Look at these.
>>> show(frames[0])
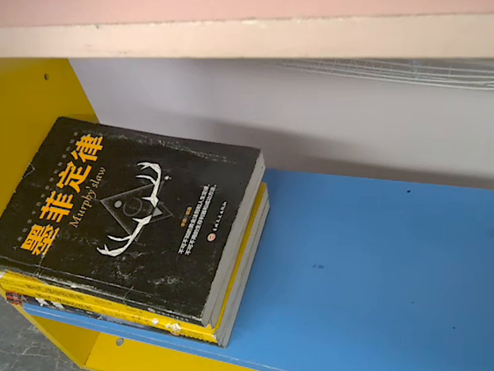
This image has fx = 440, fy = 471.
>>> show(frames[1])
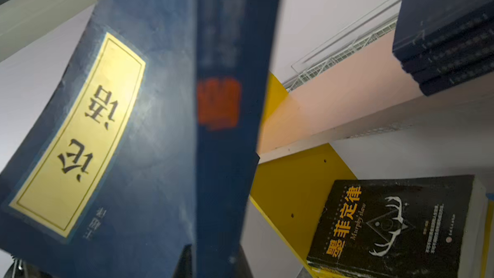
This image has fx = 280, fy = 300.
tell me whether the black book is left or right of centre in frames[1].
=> Right
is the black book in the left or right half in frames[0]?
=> Left
